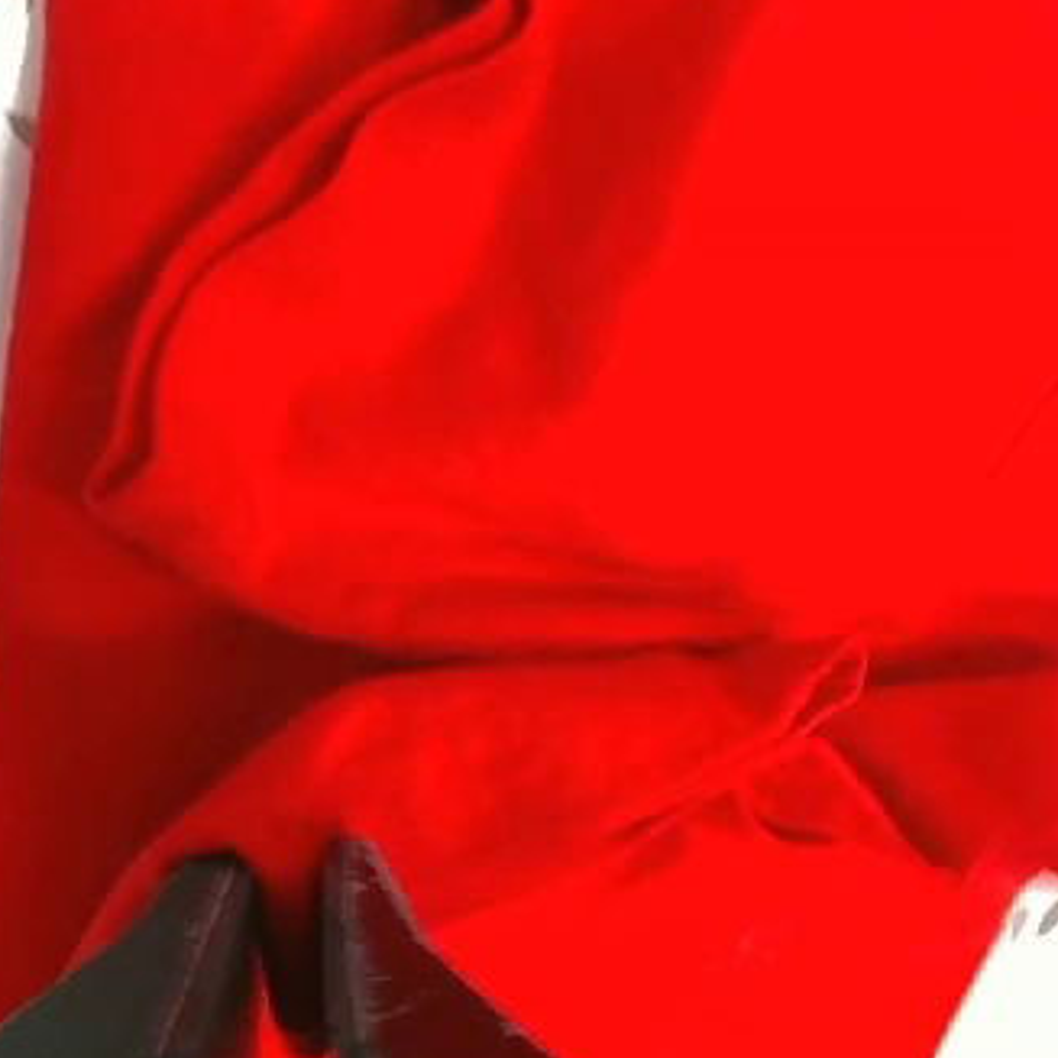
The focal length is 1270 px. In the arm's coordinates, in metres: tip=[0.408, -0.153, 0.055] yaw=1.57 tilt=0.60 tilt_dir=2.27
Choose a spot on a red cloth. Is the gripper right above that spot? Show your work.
Red cloth: pixel (645, 328)
Where the gripper would land: (223, 768)
Gap right in the image ≈ 0.068 m
Gap up in the image ≈ 0.049 m
Image right, in the arm's axes = (cos(yaw), sin(yaw)) = (cos(1.57), sin(1.57)) = (0.001, 1.000)
Image up, in the arm's axes = (-sin(yaw), cos(yaw)) = (-1.000, 0.001)
Move = gap right · image right + gap up · image up = 0.068 · (0.001, 1.000) + 0.049 · (-1.000, 0.001) = (-0.049, 0.068) m
Goal = tip + move = (0.408, -0.153) + (-0.049, 0.068) = (0.359, -0.085) m
Length of the move = √((-0.049)² + 0.068²) = 0.084 m
Lined up (within 0.02 m)? 0.084 ≥ 0.02, so no
